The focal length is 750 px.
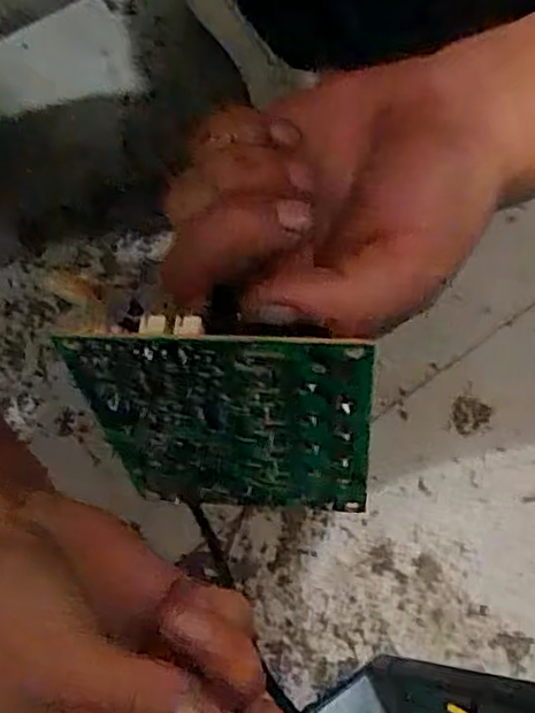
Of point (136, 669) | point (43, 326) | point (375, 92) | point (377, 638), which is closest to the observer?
point (136, 669)

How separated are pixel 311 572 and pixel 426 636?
86mm

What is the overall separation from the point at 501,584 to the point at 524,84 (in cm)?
37.2

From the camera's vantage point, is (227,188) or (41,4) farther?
(41,4)

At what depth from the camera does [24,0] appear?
818mm

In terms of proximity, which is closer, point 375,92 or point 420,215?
point 420,215

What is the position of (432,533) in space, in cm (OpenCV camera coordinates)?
(11.5, 12.4, 52.3)

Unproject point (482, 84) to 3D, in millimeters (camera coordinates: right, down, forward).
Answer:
(64, -80, 237)

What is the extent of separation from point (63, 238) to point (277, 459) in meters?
0.44

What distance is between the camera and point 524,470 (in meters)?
0.55

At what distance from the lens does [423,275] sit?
8.14 inches

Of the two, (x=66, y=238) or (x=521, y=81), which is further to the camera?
(x=66, y=238)

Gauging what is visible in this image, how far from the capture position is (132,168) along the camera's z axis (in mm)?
648

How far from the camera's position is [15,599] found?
0.21m

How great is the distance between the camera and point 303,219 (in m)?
0.21

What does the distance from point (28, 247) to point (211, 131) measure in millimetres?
413

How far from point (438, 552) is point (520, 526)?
0.06 metres

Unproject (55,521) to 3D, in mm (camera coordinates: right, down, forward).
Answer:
(-71, 55, 246)

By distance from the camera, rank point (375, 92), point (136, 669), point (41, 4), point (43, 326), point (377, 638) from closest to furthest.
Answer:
point (136, 669) < point (375, 92) < point (377, 638) < point (43, 326) < point (41, 4)

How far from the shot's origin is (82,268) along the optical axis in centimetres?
59.9

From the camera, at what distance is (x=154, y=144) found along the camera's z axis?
66.8cm

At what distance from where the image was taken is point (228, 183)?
206 millimetres

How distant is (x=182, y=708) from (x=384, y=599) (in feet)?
1.08
